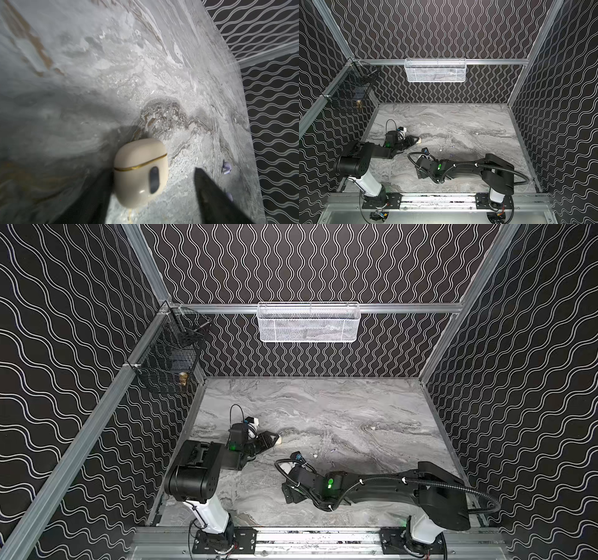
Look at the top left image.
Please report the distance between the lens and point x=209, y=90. 29 centimetres
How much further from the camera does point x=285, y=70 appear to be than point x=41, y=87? 51 centimetres
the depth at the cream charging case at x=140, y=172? 9 centimetres
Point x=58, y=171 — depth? 8 centimetres
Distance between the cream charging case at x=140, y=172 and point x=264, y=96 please 82 centimetres
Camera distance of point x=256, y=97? 66 centimetres
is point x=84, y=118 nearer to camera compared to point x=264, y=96 yes
